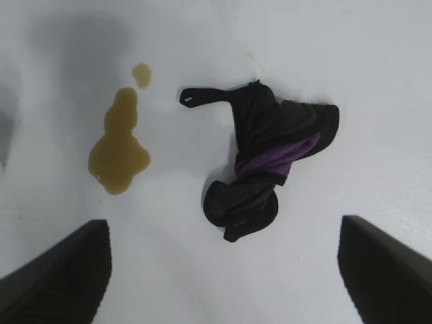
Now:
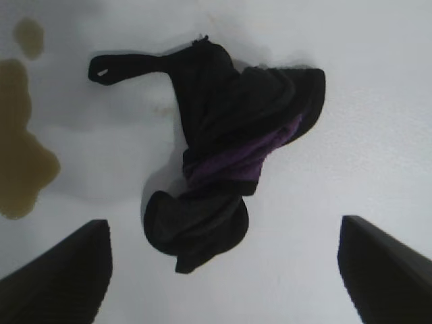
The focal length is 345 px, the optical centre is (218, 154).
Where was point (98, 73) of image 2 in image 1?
[185, 99]
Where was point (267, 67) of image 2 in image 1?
[298, 101]
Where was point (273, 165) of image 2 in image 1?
[299, 171]
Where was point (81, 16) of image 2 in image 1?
[177, 63]
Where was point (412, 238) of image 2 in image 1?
[403, 236]
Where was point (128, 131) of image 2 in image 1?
[199, 140]
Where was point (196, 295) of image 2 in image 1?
[235, 263]
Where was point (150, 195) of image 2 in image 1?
[210, 184]
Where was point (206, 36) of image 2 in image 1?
[258, 79]
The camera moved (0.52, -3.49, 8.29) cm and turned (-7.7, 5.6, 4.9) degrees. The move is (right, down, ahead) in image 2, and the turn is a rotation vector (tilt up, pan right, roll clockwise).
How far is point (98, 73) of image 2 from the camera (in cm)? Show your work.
In image 1: (185, 99)
Lens distortion: small
With the camera's turn undone = (185, 99) rotated by (7.7, -5.6, -4.9) degrees = (142, 54)
Parallax in x = 142 - 98 = 44 px
Pixels from centre = 142 - 218 = -76 px
Depth = (focal length · move right - pixels from centre · move ahead) / parallax = (345 · 0.52 - (-76) · 8.29) / 44 = (179.4 - (-630.04)) / 44 = 809.44 / 44 = 18.4 cm
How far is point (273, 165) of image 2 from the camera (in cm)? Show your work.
In image 1: (299, 171)
Lens distortion: small
With the camera's turn undone = (299, 171) rotated by (7.7, -5.6, -4.9) degrees = (263, 119)
Parallax in y = 119 - 165 = -46 px
Pixels from centre = 119 - 154 = -35 px
Depth = (focal length · move down - pixels from centre · move ahead) / parallax = (345 · (-3.49) - (-35) · 8.29) / (-46) = (-1204.05 - (-290.15)) / (-46) = -913.9 / (-46) = 19.9 cm
